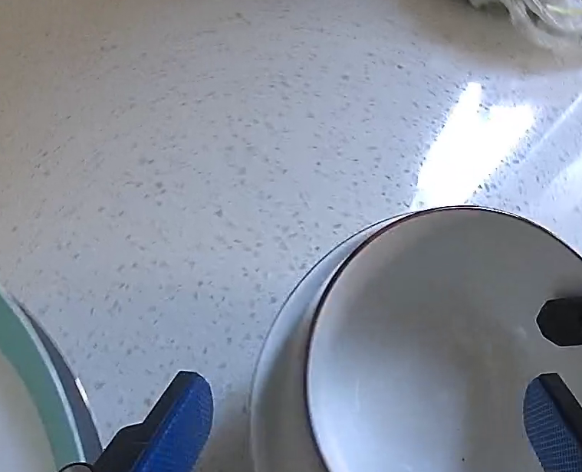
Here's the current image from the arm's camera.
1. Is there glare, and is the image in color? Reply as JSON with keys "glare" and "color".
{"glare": true, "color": true}
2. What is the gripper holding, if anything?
Nothing clearly in its grip
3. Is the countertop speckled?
Yes, the countertop has small speckles all over it.
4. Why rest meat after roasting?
Resting lets the juices redistribute so the meat stays moist when sliced.
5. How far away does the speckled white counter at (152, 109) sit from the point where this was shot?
28.2 cm.
